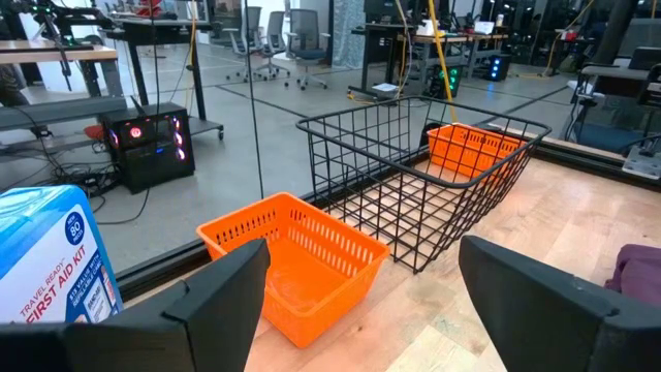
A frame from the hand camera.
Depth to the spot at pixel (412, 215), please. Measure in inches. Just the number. 18.1
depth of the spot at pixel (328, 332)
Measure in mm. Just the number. 287
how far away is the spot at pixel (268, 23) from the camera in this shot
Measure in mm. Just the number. 4233
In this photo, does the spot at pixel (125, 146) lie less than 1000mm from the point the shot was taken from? No
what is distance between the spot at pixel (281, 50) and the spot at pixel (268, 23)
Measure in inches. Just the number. 14.2
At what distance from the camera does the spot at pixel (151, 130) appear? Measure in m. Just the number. 1.958
